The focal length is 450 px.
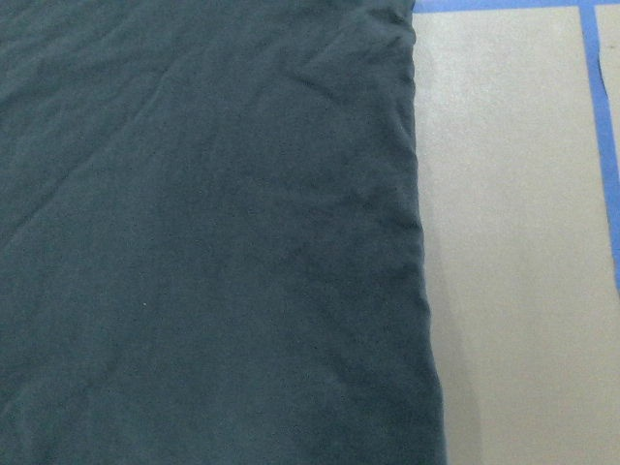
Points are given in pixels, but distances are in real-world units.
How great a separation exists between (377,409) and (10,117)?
30.6cm

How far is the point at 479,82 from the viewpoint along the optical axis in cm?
29.0

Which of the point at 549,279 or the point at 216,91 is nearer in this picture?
the point at 549,279

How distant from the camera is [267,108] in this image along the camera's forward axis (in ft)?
0.975

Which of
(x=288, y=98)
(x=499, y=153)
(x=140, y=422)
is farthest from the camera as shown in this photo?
(x=288, y=98)

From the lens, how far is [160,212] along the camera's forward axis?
11.26 inches

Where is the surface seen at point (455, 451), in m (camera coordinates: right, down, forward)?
(0.076, 0.117, 0.236)

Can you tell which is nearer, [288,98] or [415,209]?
[415,209]

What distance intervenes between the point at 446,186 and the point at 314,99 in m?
0.102

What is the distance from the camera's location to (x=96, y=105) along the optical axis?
1.017ft

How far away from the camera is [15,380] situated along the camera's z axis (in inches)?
10.35

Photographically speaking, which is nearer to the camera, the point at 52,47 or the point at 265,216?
the point at 265,216

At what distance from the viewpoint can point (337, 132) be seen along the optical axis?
287 millimetres

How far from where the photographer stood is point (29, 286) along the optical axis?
274 mm

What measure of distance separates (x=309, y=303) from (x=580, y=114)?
0.204 meters

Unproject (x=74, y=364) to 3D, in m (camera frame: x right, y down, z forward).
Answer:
(-0.138, 0.078, 0.261)

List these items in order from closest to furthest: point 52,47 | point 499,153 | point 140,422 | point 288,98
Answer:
point 140,422, point 499,153, point 288,98, point 52,47

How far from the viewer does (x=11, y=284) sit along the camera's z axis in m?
0.276

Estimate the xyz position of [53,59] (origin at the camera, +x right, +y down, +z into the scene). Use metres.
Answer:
(-0.185, -0.123, 0.320)

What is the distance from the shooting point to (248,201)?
282 millimetres

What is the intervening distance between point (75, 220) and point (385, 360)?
0.692 ft

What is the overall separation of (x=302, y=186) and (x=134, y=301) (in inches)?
4.90

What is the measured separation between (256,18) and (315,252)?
174mm
